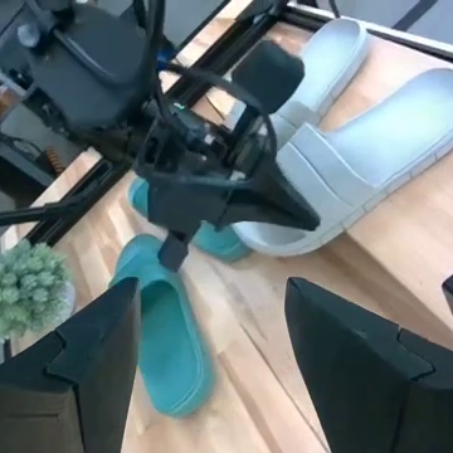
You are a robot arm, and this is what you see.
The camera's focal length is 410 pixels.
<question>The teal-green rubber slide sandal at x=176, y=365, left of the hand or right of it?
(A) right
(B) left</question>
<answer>(B) left</answer>
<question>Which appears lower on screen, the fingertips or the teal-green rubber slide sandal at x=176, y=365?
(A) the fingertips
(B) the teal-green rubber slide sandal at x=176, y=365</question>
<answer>(B) the teal-green rubber slide sandal at x=176, y=365</answer>
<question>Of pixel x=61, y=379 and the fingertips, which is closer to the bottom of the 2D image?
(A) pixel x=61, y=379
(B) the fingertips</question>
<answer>(A) pixel x=61, y=379</answer>
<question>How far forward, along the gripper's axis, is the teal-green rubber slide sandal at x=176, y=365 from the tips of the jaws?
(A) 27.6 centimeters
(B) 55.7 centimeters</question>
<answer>(A) 27.6 centimeters</answer>
